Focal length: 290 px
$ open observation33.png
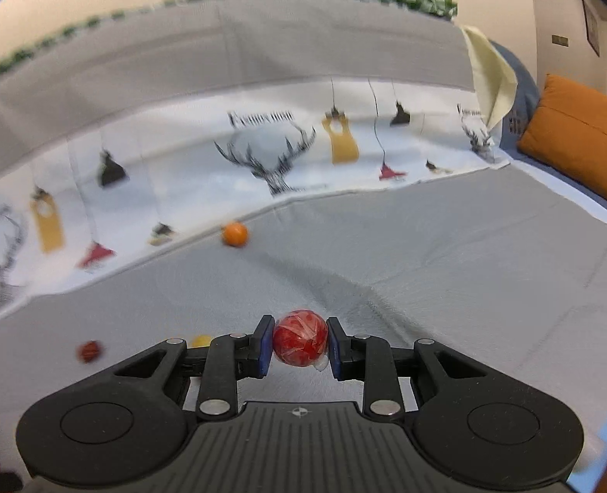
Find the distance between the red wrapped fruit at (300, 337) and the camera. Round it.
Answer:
approximately 12 cm
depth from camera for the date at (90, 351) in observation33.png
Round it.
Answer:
approximately 24 cm
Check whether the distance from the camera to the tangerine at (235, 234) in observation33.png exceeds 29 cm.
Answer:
yes
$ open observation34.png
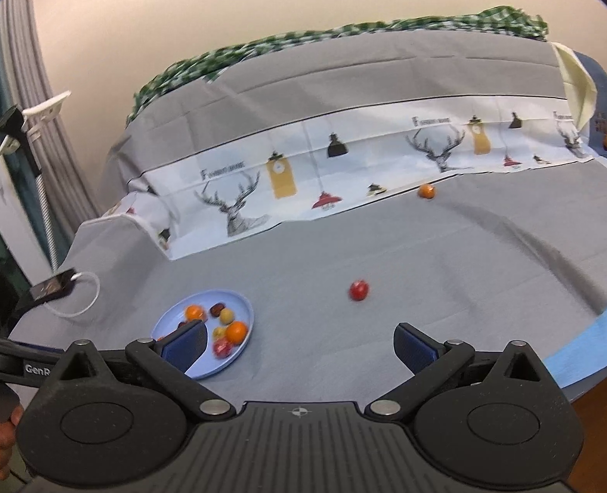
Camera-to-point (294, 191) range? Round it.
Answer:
approximately 79 cm
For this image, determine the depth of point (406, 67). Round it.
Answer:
approximately 66 cm
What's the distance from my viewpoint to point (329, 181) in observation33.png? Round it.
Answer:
approximately 56 cm
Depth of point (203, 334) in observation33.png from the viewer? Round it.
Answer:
approximately 28 cm
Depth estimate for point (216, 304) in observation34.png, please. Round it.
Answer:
approximately 50 cm
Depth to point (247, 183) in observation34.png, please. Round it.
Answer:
approximately 79 cm
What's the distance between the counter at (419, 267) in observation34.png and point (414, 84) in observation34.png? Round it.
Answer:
approximately 54 cm
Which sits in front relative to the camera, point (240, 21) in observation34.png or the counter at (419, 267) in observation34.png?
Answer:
the counter at (419, 267) in observation34.png
